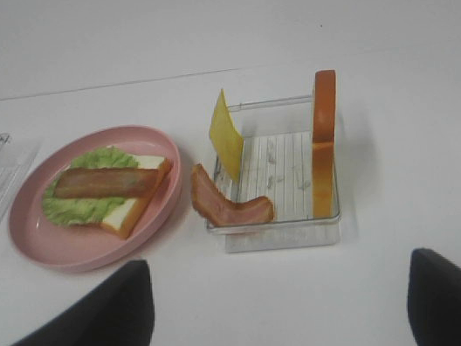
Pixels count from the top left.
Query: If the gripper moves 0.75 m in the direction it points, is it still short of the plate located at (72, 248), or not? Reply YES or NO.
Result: NO
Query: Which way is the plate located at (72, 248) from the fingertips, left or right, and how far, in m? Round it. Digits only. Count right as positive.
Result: -0.22
